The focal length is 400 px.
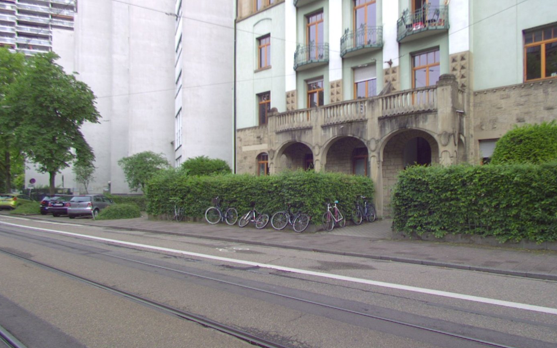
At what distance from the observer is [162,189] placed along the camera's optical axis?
21.0 metres

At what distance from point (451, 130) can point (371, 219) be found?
4.64m

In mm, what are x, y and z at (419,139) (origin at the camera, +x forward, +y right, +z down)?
(17028, 6081, -1461)

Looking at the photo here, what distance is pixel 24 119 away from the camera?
31.1 metres

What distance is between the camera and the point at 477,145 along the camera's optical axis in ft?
51.6

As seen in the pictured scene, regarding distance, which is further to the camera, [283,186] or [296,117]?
[296,117]

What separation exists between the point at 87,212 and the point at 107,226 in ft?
15.4

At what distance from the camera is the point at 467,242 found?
1014 centimetres

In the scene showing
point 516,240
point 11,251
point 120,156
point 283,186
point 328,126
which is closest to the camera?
point 516,240

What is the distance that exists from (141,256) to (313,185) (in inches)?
242

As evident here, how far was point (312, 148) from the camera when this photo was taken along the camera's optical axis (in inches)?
753

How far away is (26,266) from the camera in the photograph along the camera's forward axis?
8778 millimetres

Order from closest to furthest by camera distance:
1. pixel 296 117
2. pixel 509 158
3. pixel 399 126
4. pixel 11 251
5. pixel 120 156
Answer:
pixel 509 158 → pixel 11 251 → pixel 399 126 → pixel 296 117 → pixel 120 156

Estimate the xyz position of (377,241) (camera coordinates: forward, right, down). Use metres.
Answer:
(11.98, 3.00, 1.97)

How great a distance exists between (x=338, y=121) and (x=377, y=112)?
1.97m

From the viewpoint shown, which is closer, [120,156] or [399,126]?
[399,126]

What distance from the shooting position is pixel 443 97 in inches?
580

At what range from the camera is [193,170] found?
21011mm

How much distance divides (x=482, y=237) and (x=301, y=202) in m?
5.99

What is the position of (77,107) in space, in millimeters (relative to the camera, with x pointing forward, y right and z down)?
(31214, -14948, -4843)

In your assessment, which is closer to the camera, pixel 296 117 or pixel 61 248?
pixel 61 248

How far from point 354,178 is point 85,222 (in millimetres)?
17071

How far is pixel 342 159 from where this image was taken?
19677 mm
